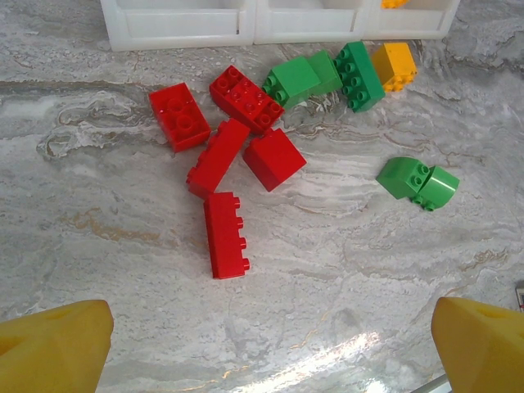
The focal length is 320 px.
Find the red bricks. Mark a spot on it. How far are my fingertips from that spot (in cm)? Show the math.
Where the fingertips would meet: at (270, 317), depth ≈ 9.3 cm
Red bricks: at (227, 235), depth ≈ 23.9 cm
Ahead = object depth - fingertip depth = 23.9 - 9.3 = 14.6 cm
Right of the fingertips ≈ -3.0 cm
Down from the fingertips ≈ -0.7 cm
Distance = √(ahead² + right² + down²) = √(14.6² + (-3.0)² + (-0.7)²) = 14.9 cm
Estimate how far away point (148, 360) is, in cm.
23.0
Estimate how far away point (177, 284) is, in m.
0.248
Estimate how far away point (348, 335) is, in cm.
28.0
